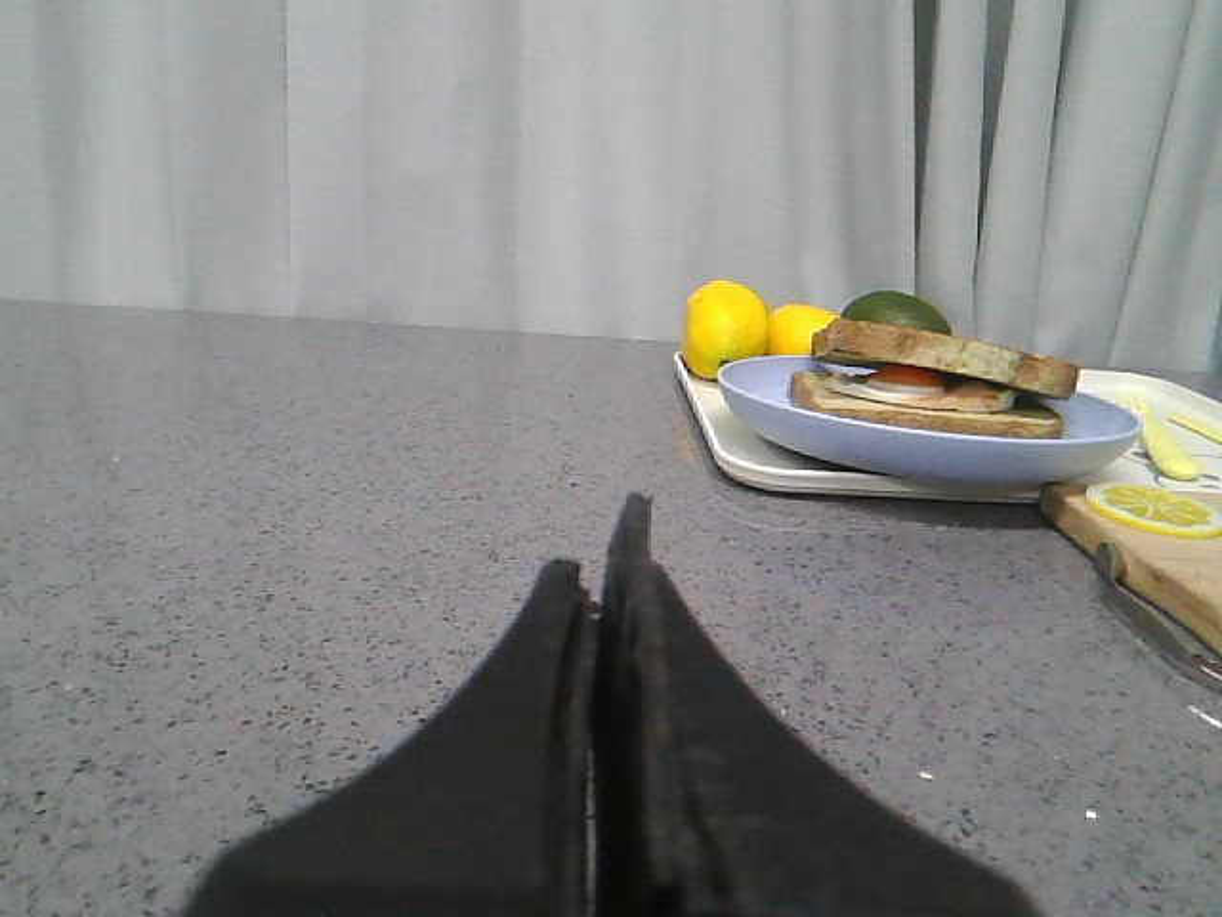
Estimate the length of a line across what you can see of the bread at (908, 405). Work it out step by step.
True size: about 14.9 cm
Endpoints: (791, 390), (1062, 426)
Apparent size = sqrt((1062 - 791)^2 + (426 - 390)^2) = 273 px
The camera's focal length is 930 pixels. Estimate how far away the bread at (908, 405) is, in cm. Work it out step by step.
Depth = focal length * true size / apparent size = 930 * 14.9 / 273 = 50.8 cm
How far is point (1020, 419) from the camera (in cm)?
50.6
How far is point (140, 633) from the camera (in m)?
0.311
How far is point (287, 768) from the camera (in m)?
0.254
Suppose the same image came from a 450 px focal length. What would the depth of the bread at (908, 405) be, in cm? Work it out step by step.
Depth = focal length * true size / apparent size = 450 * 14.9 / 273 = 24.6 cm
